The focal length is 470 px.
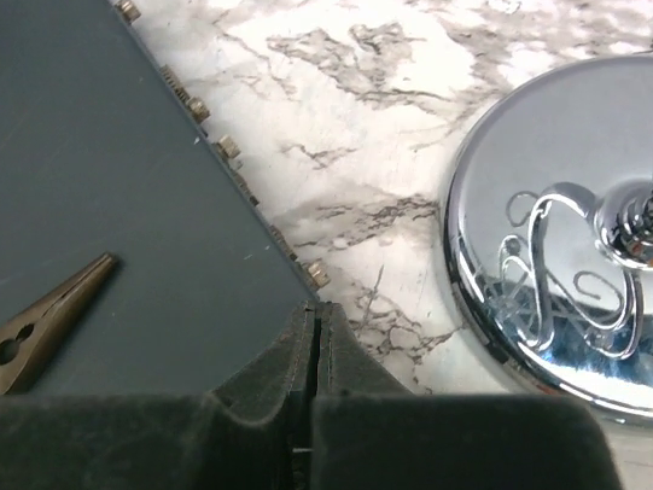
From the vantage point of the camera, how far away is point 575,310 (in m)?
0.167

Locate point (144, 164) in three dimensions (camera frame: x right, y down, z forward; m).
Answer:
(-0.076, -0.034, 0.202)

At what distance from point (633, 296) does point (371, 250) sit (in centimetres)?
10.0

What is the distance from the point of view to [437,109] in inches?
8.34

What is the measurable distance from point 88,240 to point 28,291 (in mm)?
30

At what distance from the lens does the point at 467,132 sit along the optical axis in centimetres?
20.7

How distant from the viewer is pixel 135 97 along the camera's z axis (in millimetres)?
210

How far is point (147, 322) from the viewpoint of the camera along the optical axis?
0.180m

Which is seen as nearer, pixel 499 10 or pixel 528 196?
pixel 528 196

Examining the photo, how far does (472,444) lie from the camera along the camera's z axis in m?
0.031

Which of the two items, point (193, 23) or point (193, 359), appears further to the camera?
point (193, 23)

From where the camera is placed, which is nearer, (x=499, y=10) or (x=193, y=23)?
(x=499, y=10)

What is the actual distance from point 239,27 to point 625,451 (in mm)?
252

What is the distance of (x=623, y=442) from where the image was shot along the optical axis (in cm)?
16.8

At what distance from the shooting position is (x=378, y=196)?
0.679 feet

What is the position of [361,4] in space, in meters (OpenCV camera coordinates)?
(0.017, -0.118, 0.232)

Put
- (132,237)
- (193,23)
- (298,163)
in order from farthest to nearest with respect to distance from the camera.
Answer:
(193,23) → (298,163) → (132,237)

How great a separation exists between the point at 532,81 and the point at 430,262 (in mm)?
84

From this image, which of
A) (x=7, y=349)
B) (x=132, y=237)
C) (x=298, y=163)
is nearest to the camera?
(x=7, y=349)

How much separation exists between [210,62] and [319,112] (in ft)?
0.211

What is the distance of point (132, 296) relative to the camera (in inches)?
7.21

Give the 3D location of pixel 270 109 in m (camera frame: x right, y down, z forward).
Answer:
(-0.026, -0.064, 0.226)

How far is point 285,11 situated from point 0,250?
16.9 cm
